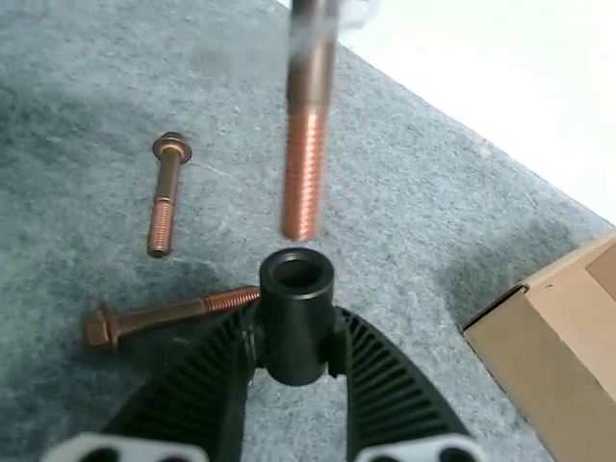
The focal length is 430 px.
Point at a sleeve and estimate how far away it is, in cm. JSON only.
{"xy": [296, 319], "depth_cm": 10.5}
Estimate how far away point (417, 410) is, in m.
0.085
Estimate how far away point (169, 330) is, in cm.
18.3
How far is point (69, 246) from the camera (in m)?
0.190
